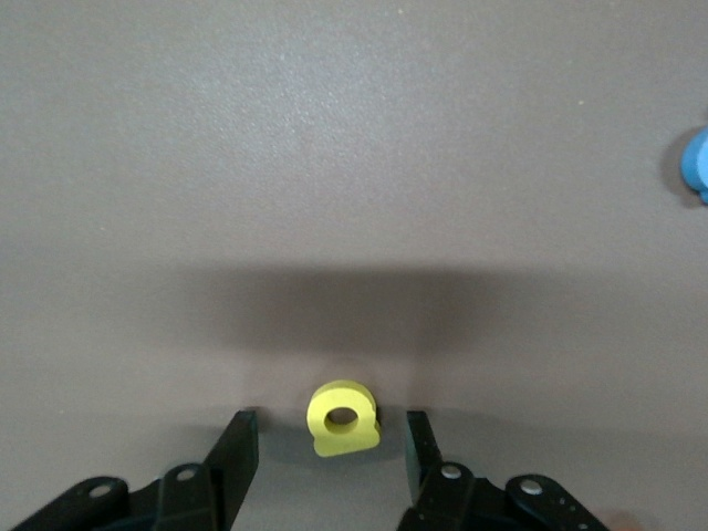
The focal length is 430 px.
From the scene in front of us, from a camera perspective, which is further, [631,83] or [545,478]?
[631,83]

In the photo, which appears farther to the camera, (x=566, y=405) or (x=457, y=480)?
(x=566, y=405)

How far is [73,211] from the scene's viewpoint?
14.8cm

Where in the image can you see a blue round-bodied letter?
(697, 167)

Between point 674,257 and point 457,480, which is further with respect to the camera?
point 674,257

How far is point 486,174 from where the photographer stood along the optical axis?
0.146m

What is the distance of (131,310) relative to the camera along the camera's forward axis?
0.153 metres

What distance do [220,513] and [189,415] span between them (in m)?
0.049

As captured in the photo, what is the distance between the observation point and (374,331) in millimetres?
154

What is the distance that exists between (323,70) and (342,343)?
9.4cm

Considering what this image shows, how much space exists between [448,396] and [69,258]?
5.71 inches

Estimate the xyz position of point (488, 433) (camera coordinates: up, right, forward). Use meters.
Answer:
(-0.061, 0.049, 0.161)

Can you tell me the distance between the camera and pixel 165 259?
0.150m

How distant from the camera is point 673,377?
0.157 metres

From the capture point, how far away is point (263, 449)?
0.531 feet

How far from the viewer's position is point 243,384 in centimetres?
15.7

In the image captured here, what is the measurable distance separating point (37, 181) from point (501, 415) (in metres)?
0.185

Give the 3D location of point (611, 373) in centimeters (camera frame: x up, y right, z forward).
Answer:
(-3.8, 9.4, 15.7)
